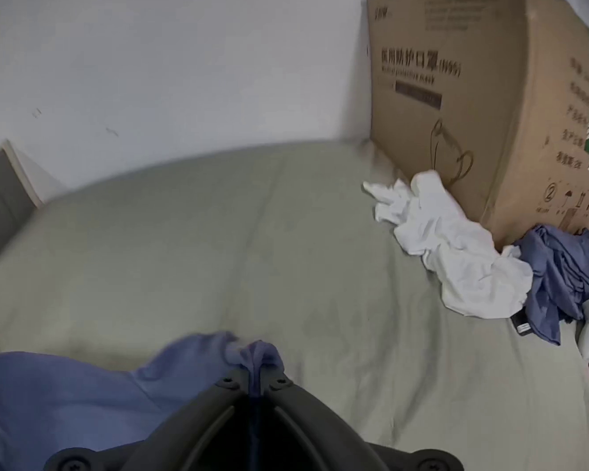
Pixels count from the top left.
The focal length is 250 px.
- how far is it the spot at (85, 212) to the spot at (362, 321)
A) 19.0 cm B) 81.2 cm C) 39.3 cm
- B)
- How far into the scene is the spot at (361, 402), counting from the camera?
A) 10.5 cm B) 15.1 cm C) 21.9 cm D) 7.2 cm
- C)
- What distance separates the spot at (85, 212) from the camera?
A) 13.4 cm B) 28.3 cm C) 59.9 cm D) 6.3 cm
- C)
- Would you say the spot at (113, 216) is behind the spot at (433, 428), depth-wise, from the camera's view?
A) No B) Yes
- B)
